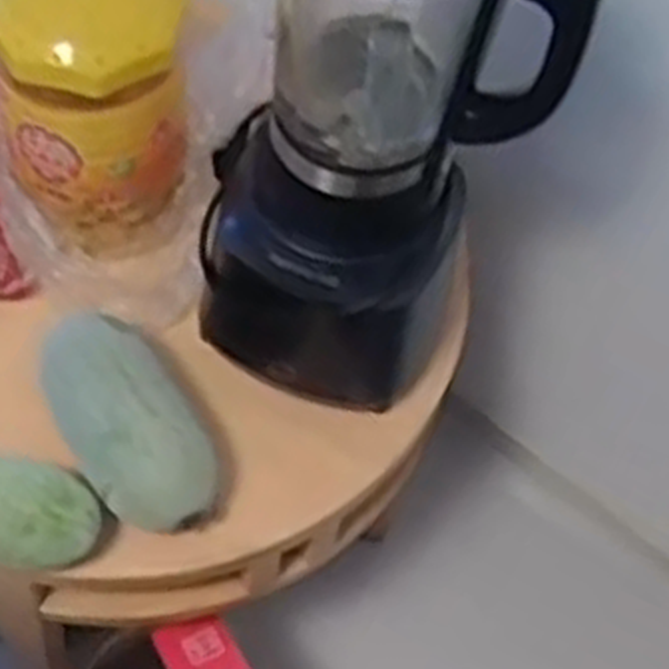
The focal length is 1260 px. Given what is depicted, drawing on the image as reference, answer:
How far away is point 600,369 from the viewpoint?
4.544 ft

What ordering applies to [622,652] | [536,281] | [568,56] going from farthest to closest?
[622,652], [536,281], [568,56]

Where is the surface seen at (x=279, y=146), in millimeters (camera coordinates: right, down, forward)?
(-36, -121, 825)

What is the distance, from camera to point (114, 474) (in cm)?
89.1

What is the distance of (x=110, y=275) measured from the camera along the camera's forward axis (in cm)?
107.4

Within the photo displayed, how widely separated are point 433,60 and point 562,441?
0.730m

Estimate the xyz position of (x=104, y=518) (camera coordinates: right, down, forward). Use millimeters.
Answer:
(-168, 135, 912)

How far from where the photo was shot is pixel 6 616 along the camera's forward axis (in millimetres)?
1015

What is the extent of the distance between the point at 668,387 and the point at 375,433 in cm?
46.6

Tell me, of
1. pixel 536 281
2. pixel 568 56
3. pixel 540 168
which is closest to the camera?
pixel 568 56

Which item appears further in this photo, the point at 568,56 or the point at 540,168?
the point at 540,168

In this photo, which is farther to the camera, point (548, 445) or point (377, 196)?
point (548, 445)

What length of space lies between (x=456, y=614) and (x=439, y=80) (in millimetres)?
790

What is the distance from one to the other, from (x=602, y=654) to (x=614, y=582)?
83 mm

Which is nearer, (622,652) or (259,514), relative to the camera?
(259,514)

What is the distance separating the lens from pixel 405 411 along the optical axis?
1023 millimetres

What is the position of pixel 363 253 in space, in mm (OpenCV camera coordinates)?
(19, -55, 878)

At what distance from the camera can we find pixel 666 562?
4.849 feet

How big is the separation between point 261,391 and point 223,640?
230 mm

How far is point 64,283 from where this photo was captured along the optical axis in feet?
3.390

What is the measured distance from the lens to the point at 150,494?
885mm

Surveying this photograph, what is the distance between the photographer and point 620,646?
4.828 feet

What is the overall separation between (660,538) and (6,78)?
0.931 metres
